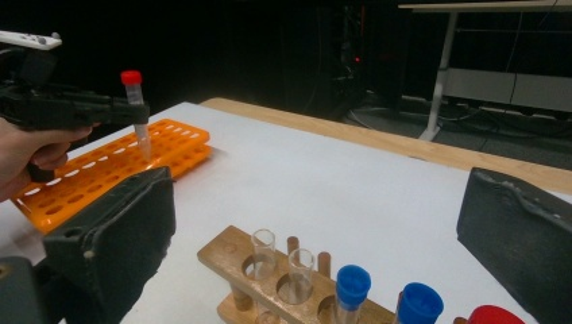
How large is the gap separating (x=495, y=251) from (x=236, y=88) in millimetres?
1854

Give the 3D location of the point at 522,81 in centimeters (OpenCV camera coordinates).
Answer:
(112.2, -37.8, 137.5)

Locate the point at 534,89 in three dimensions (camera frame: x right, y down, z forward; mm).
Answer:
(1171, -337, 1367)

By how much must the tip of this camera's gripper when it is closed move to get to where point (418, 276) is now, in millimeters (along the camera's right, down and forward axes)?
(117, 101, 163)

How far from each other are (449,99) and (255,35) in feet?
4.541

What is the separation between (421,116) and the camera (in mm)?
1937

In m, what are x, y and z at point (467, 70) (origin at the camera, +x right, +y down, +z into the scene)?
(0.929, -0.463, 1.487)

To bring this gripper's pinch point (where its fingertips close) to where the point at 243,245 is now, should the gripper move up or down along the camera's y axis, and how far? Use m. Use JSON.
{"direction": "down", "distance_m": 0.054}

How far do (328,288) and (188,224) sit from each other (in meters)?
0.232

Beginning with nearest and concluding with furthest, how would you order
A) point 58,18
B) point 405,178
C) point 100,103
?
point 100,103
point 405,178
point 58,18

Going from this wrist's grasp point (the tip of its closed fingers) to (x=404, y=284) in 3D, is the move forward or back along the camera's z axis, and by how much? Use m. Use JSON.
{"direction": "forward", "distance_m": 0.156}

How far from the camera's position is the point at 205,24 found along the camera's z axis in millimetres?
1524

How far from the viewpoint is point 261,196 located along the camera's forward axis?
39.6cm

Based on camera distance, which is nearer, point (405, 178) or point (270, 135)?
point (405, 178)

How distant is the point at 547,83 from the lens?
132.8cm

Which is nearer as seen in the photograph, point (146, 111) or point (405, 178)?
point (146, 111)

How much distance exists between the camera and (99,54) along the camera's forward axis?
44.18 inches

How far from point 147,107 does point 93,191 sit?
0.125 metres

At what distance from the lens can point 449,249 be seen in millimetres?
298

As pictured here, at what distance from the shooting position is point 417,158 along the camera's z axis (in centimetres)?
47.2

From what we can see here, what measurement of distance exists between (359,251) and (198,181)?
25.2 cm

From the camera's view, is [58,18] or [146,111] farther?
[58,18]

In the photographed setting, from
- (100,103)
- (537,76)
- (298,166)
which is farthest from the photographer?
(537,76)

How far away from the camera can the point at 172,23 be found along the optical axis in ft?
4.450

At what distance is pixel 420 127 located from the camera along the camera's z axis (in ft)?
5.977

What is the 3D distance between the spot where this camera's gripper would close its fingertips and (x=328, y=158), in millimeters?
351

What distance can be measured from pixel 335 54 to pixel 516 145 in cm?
117.4
